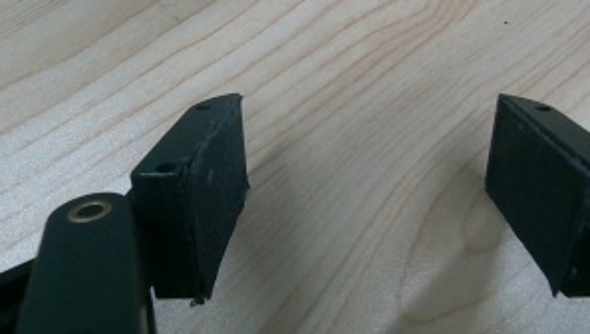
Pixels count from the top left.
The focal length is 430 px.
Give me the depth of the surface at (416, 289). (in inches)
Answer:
3.8 inches
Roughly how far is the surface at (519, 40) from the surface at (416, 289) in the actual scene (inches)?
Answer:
3.1 inches
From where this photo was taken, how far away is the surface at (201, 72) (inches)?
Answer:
4.9 inches
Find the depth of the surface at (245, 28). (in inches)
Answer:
5.1 inches
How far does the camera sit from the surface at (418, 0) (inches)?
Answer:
5.0 inches
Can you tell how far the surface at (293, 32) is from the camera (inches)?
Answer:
5.0 inches
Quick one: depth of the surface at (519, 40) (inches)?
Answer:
4.7 inches
